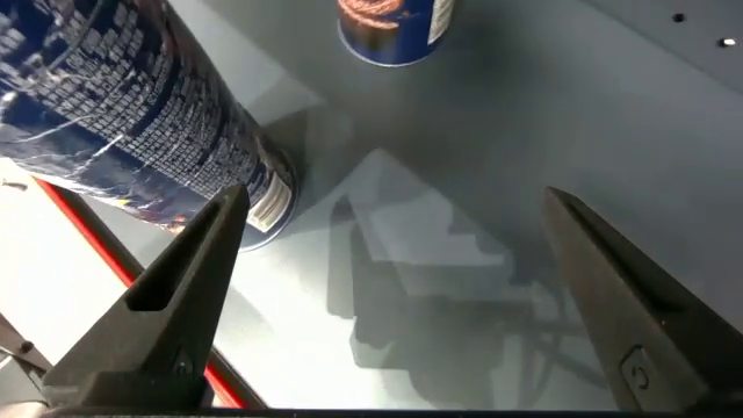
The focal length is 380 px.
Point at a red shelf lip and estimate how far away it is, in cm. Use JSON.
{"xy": [223, 390], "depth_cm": 19.4}
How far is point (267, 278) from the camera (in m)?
0.208
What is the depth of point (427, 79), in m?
0.234
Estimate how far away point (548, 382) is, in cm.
18.5
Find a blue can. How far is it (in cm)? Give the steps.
Pixel: (392, 29)
Endpoints: (340, 33), (444, 33)
Size in pixels = 444 - 340 = 104 px
Real size ≈ 6.3 cm
Distance = focal length * real size / size in pixels = 380 * 6.3 / 104 = 23.0 cm
